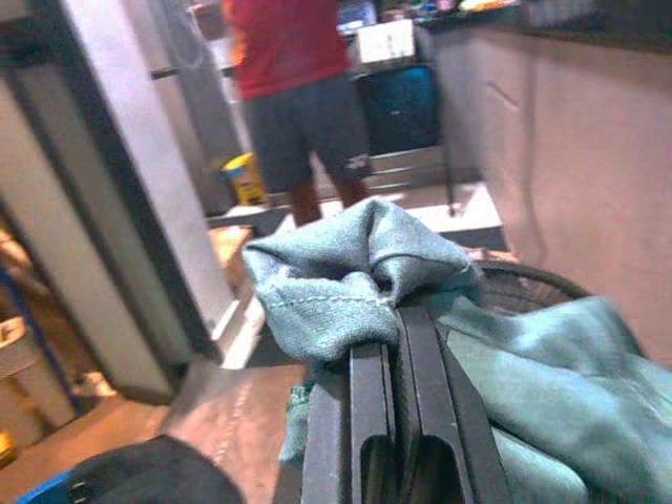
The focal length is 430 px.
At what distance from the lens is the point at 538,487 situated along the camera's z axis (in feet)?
0.281

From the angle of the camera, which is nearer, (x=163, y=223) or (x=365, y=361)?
(x=365, y=361)

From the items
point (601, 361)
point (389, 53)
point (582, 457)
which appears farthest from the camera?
point (389, 53)

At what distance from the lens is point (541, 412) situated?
0.093m

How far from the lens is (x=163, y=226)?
111.2 cm

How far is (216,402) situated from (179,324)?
0.237 meters

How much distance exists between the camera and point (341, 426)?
7.2 centimetres

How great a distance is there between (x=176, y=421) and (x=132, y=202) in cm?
58.0

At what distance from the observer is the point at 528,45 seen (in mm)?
953

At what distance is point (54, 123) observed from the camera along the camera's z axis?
89.7 cm

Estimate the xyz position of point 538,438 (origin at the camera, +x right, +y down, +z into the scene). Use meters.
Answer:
(0.043, 0.041, 0.091)

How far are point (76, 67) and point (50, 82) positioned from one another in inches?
2.38

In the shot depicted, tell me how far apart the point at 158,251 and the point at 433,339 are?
1.123 m

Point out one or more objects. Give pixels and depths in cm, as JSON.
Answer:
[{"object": "teal cloth", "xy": [347, 279], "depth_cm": 10.3}]

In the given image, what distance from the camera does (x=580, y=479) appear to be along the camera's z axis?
3.46 inches

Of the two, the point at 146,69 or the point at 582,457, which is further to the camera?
the point at 146,69

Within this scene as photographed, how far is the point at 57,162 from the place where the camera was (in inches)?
34.83

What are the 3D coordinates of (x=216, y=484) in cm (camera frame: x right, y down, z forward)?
(-12.2, 24.0, 42.5)
